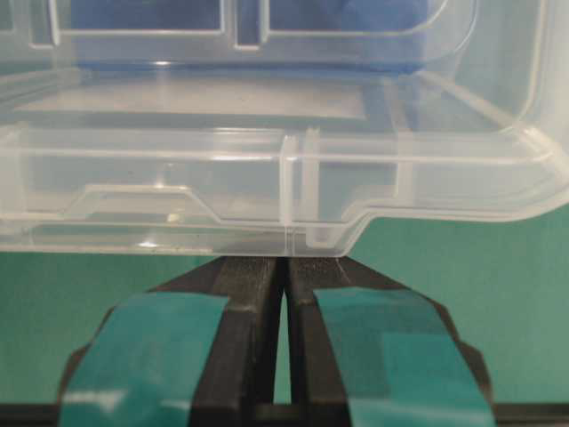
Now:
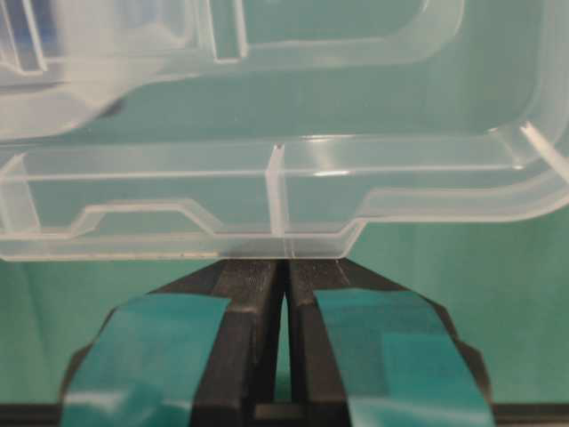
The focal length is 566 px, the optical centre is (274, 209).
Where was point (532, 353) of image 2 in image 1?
out of view
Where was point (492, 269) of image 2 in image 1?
out of view
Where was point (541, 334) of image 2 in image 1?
out of view
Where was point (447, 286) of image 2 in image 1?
out of view
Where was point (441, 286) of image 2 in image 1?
out of view
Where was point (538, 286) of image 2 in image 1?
out of view
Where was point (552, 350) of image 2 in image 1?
out of view
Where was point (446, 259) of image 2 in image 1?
out of view
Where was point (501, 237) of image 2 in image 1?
out of view
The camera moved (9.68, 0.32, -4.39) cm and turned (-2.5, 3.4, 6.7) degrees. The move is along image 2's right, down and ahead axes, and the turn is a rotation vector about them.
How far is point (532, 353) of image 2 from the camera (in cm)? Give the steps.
In image 1: out of view, so can't triangulate
Estimated depth ≈ 37.3 cm
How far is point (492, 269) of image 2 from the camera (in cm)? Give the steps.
In image 1: out of view, so can't triangulate
Estimated depth ≈ 35.5 cm
